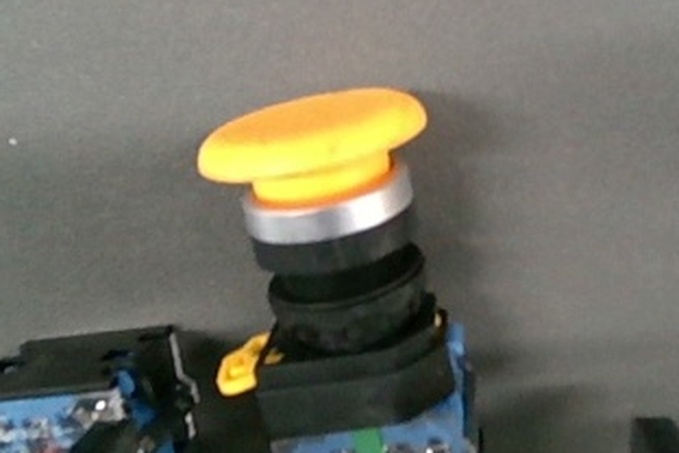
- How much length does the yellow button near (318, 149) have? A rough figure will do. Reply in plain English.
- 0.04 m end to end.
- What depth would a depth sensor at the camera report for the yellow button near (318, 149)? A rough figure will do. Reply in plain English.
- The yellow button near (318, 149) sits about 0.14 m away.
